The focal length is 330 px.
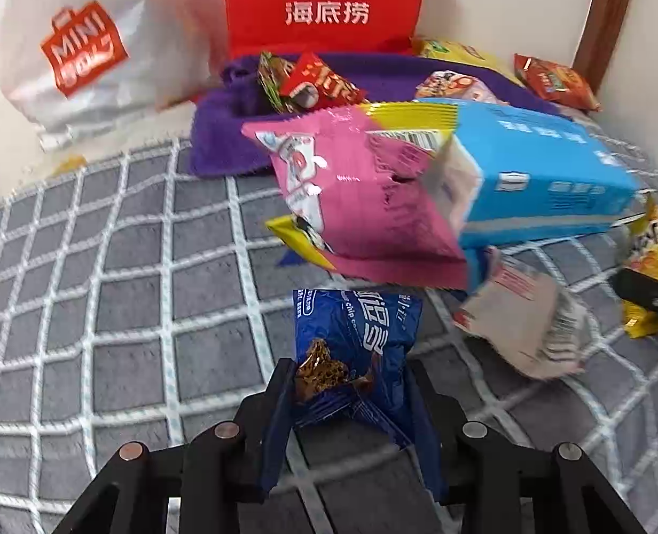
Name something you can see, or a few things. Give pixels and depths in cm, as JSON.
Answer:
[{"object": "grey checked bedspread", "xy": [88, 288], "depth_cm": 14.6}, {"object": "small blue crinkly cookie packet", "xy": [355, 341], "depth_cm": 11.1}]

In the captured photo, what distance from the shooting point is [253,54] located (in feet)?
1.038

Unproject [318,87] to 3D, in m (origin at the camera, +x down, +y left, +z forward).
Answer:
(-0.131, 0.009, 0.213)

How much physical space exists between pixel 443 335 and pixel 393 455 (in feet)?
0.194

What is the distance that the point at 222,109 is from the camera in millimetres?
199

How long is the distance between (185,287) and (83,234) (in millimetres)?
100

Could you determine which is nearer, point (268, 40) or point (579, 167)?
point (579, 167)

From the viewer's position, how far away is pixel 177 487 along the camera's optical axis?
0.197ft

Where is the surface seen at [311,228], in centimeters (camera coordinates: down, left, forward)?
(-1.6, 0.7, 13.4)

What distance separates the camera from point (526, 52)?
1.462 feet

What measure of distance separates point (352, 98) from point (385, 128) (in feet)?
0.372

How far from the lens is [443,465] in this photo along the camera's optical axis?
0.061 metres

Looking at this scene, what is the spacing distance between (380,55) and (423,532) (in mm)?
430

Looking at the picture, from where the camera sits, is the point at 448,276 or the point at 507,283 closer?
the point at 507,283

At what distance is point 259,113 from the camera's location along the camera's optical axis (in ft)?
0.798

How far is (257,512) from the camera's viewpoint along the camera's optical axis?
0.084 meters

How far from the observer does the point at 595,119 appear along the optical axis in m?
0.491

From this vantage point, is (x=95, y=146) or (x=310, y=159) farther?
(x=95, y=146)
